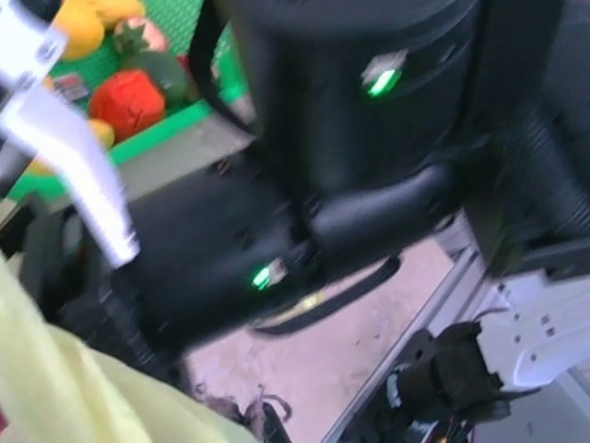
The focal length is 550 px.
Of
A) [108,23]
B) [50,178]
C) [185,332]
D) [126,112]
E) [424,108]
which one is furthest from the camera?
[108,23]

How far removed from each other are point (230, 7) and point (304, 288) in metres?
0.10

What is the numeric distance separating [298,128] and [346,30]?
3.4cm

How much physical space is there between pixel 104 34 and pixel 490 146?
57.0cm

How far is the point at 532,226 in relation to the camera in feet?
0.54

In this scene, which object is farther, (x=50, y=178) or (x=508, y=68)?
(x=50, y=178)

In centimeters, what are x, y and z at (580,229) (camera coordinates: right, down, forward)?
(8.0, 0.2, 16.5)

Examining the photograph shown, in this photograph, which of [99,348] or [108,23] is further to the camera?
[108,23]

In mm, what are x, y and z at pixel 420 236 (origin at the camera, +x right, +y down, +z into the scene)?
(41, 5, 190)

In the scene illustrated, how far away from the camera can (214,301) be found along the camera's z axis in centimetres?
16.7

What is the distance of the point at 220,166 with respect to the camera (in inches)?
7.00

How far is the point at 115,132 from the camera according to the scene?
0.52m

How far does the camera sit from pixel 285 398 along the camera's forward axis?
52.7 centimetres

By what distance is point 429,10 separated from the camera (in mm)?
104

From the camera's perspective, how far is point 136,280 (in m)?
0.16

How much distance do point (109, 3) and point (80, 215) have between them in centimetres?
50.2

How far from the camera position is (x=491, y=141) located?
0.16 metres

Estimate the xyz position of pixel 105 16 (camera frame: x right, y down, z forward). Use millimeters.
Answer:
(-208, -225, 594)

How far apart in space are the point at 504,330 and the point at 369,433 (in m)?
0.17

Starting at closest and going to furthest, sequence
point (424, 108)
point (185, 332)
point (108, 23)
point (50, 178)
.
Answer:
point (424, 108)
point (185, 332)
point (50, 178)
point (108, 23)

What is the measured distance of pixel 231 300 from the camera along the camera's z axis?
170 mm

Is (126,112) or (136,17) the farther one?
(136,17)

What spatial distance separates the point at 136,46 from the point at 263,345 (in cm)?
34.6
